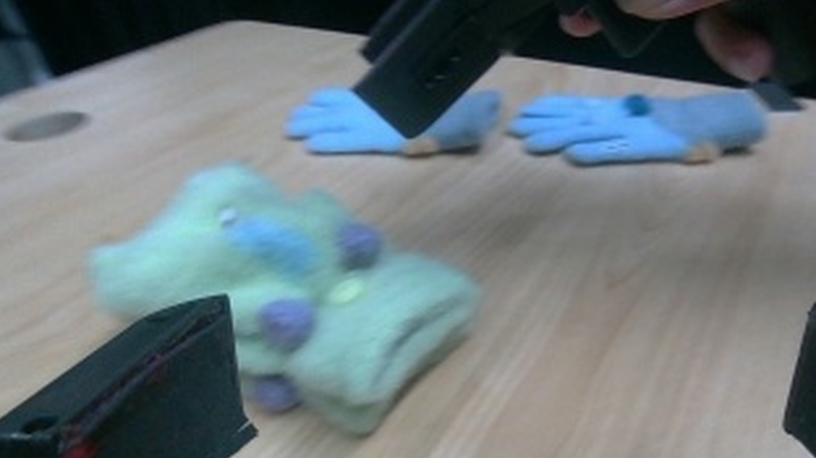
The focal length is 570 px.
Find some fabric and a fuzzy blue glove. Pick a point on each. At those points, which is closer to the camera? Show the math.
Fabric: pixel (354, 310), depth ≈ 17.6 cm
Fuzzy blue glove: pixel (629, 129), depth ≈ 31.7 cm
Compare the depths: 17.6 < 31.7
Answer: fabric
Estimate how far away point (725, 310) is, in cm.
21.6
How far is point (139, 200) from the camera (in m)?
0.298
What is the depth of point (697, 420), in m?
0.179
